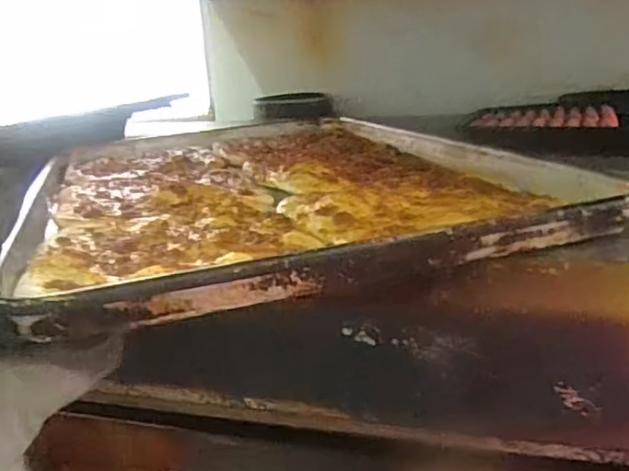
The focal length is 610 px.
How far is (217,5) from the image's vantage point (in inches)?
49.34

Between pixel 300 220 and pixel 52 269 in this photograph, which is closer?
pixel 52 269

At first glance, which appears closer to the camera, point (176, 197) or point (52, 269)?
point (52, 269)

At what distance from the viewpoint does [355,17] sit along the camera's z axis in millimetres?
1276

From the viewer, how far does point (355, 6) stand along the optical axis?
4.141 feet

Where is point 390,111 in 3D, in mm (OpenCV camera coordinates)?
(169, -278, 1369)

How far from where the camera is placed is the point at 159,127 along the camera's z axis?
1.311 m

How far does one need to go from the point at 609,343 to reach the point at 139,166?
0.513 metres

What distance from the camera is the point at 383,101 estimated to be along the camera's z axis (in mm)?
1360

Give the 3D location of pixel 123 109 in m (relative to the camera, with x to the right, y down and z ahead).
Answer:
(-0.320, -0.211, 1.019)

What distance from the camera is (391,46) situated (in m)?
1.303

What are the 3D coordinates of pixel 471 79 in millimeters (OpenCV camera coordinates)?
(333, -332, 1303)

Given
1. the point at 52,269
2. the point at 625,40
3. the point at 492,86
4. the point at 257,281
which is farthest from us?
the point at 492,86

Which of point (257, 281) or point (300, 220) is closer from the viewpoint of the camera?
point (257, 281)

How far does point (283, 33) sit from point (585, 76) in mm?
615

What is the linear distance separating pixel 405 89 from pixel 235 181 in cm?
84.4

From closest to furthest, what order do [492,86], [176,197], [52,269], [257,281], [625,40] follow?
[257,281]
[52,269]
[176,197]
[625,40]
[492,86]

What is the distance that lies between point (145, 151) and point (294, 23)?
59.9 cm

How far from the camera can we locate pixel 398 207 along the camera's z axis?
0.430 meters

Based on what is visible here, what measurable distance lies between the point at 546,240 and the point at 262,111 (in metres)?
0.860

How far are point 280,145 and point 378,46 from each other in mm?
620

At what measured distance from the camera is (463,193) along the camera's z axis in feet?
1.539

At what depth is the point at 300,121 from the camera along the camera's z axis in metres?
0.923
